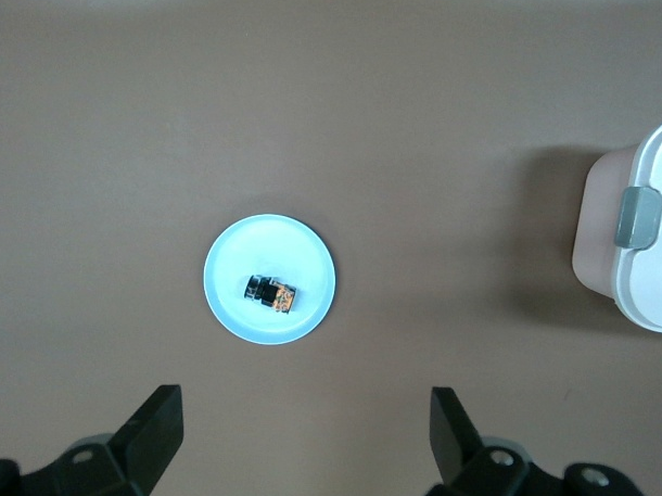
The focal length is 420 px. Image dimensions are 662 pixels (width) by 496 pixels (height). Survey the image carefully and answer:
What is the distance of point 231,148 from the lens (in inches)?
23.33

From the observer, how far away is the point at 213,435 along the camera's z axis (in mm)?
637

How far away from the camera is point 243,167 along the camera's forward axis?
0.595 m

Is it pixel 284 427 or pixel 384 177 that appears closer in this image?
pixel 384 177

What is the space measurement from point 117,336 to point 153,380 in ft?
0.275

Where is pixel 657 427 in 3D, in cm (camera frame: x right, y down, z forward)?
(48.8, 26.8, 62.0)

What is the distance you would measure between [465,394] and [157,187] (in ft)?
1.776

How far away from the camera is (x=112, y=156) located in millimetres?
597

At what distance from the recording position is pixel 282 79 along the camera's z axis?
58.2 centimetres

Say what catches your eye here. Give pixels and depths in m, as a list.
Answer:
- orange switch (269,294): 0.581 m
- light blue plate (239,259): 0.605 m
- white lidded box (649,269): 0.444 m

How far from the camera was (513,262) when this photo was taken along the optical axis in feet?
1.970

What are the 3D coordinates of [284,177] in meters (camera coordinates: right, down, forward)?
(-0.065, -0.099, 0.595)

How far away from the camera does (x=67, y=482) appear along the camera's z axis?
0.096m

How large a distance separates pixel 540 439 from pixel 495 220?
0.339 m

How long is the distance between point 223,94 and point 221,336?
1.136 ft

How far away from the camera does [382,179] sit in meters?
0.593

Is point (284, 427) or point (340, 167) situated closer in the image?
point (340, 167)
